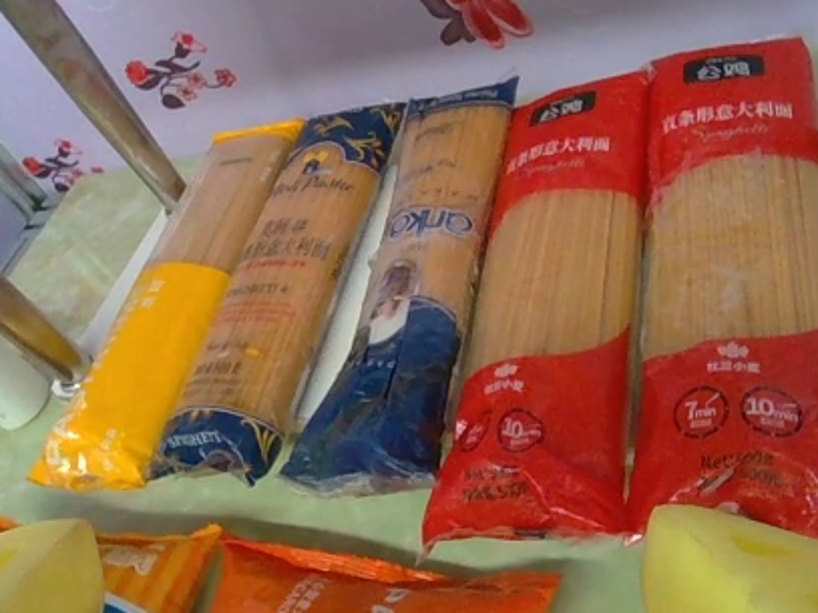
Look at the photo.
**Question:** If the camera pans left, does the yellow spaghetti pack seen at (103,443) leave the frame later or earlier than whatever is at the centre right now? Format: JSON
**Answer:** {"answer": "later"}

**Question:** If the red spaghetti pack seen at (750,429) should be pushed away from the yellow spaghetti pack seen at (103,443), do the fingers go on its right or left side in the camera image? Format: JSON
**Answer:** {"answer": "left"}

**Question:** If the red spaghetti pack seen at (750,429) and the yellow spaghetti pack seen at (103,443) were towed in a line straight toward the camera, would the yellow spaghetti pack seen at (103,443) be in front? Format: JSON
**Answer:** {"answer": "no"}

**Question:** To stretch a string straight from the camera to one object, which needs the shorter string, the red spaghetti pack seen at (750,429) or the yellow spaghetti pack seen at (103,443)? Format: JSON
**Answer:** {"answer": "the red spaghetti pack"}

